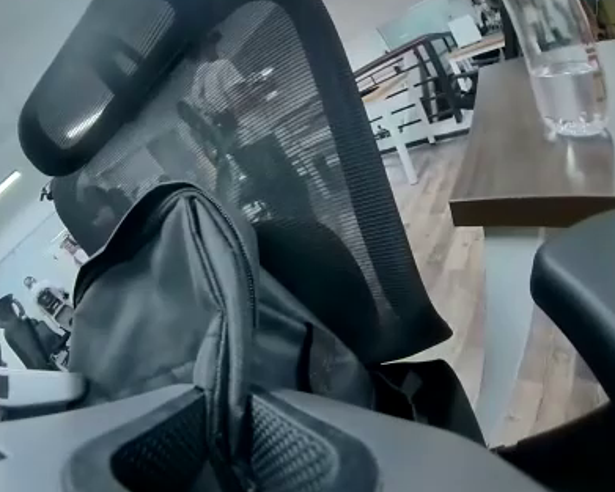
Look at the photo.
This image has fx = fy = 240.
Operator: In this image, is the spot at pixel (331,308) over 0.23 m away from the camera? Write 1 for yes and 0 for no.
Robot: 1
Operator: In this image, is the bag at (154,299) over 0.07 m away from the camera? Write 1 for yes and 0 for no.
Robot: 1
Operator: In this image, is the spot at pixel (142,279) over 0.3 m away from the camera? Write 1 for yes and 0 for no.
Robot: 0
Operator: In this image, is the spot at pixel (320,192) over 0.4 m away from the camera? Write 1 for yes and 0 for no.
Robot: 0
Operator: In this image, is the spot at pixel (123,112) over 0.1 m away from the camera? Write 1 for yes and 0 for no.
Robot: 1
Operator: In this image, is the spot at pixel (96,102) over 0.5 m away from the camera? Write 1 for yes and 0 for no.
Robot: 0
